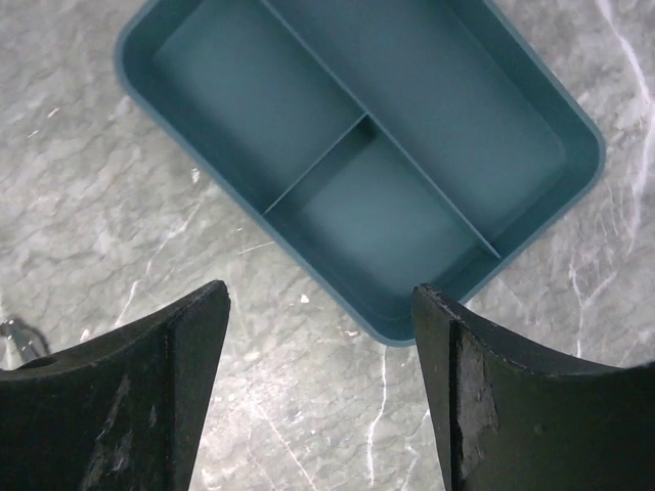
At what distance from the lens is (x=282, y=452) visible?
257 millimetres

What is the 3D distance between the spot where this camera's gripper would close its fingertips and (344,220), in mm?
87

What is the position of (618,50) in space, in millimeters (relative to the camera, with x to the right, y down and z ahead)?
(157, -106, 221)

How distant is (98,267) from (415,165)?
0.624 ft

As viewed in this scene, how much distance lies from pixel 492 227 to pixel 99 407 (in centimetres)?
21.3

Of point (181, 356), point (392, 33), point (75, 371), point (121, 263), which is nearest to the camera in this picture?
point (75, 371)

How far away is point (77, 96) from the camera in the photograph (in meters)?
0.218

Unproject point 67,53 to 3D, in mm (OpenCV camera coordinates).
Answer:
(-145, -102, 215)

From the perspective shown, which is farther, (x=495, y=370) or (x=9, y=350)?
(x=9, y=350)

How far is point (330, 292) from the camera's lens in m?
0.210

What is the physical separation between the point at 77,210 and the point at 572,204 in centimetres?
27.1

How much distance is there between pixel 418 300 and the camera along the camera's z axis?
13.7cm

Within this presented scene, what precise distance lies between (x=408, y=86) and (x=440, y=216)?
0.243ft

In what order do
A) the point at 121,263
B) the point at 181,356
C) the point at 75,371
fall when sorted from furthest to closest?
the point at 121,263 > the point at 181,356 > the point at 75,371

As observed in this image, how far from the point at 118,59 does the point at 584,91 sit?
0.246 m

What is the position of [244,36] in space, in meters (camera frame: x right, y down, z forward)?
(-0.049, -0.110, 0.213)

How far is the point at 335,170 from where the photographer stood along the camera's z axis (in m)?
0.226

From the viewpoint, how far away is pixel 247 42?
8.43 inches

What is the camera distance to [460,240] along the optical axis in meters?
0.234

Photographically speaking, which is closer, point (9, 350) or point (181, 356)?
point (181, 356)

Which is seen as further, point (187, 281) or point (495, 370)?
point (187, 281)

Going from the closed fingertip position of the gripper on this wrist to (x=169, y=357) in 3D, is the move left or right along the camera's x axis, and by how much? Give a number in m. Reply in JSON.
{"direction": "left", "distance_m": 0.038}

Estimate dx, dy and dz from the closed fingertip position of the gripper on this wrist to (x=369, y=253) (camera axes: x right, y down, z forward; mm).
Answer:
(23, -11, 85)

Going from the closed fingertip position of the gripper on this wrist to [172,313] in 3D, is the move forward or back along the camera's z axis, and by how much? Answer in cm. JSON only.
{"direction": "back", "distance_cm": 3.7}

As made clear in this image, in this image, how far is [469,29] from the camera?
0.213 metres

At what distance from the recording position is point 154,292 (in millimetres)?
238

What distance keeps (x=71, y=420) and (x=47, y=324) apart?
0.222 m
